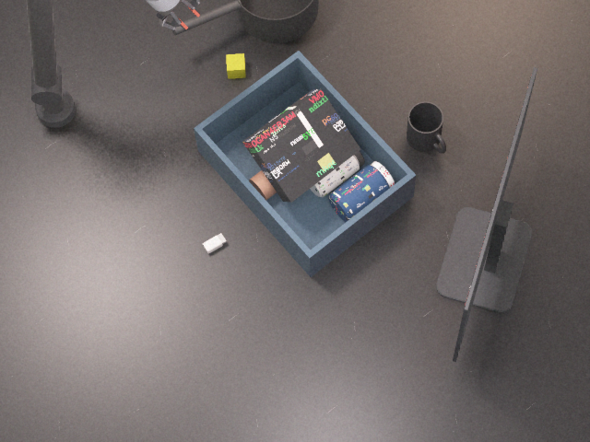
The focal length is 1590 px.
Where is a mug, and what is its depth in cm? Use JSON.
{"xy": [425, 127], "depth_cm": 360.8}
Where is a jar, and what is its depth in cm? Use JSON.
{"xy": [360, 191], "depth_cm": 346.7}
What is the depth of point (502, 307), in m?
3.434
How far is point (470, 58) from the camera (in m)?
3.676
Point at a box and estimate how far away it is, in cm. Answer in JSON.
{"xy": [301, 145], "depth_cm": 342.3}
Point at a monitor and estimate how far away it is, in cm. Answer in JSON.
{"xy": [498, 259], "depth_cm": 338.4}
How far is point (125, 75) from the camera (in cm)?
368.4
